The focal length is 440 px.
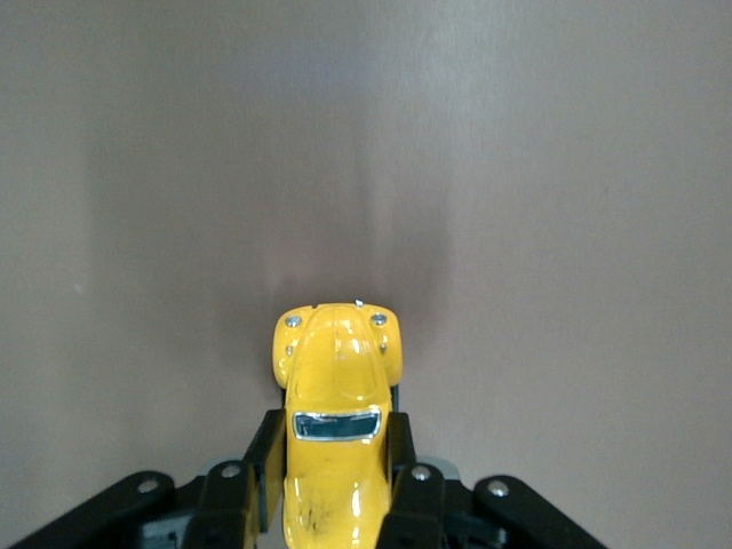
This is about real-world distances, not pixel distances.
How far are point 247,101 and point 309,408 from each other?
11.5 centimetres

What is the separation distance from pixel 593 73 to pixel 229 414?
0.640ft

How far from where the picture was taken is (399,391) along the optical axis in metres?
0.178

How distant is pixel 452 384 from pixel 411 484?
0.071 meters

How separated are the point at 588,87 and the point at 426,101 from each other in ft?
0.206

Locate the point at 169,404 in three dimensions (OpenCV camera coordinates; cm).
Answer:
(-8.0, 5.2, 17.7)

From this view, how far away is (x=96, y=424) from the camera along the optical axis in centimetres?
17.8

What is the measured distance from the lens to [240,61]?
0.165 m

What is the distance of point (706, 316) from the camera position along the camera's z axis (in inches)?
6.96

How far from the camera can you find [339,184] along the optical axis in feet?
0.558

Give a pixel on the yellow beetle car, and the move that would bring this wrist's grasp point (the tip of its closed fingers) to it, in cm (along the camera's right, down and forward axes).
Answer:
(332, 436), offset (-0.1, -0.8, -2.1)

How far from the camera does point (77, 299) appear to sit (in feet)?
0.568

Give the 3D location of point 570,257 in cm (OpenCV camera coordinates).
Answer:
(7.9, -0.7, 17.4)

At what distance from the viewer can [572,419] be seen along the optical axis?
0.180 meters

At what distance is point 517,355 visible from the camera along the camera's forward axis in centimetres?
17.7
